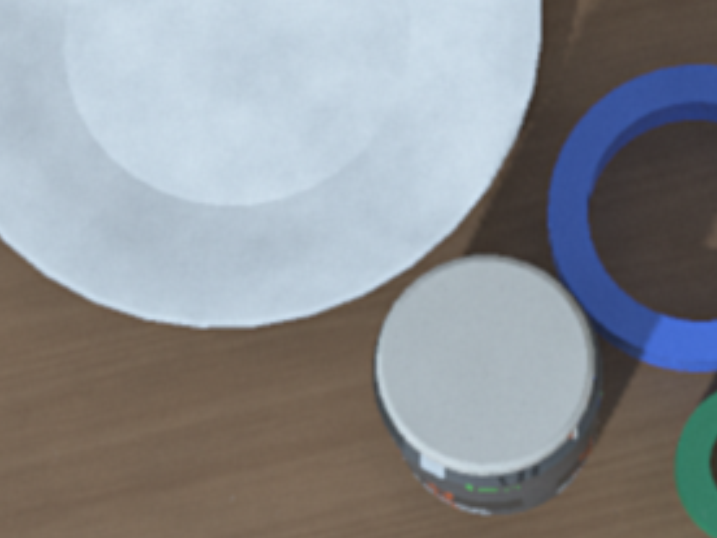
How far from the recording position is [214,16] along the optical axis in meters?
0.86

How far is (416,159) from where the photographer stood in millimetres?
835

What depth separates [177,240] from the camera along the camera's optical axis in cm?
83.8

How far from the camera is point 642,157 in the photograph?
33.07 inches

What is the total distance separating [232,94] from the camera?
33.56 inches

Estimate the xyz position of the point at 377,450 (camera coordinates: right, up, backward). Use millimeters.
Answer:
(7, -62, -828)

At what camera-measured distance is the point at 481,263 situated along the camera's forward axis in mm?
717

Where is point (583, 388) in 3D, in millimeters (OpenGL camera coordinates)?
(66, -35, -708)

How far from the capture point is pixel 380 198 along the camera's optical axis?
2.734 feet

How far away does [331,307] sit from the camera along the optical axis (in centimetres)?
83.9

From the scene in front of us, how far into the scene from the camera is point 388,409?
71.3cm
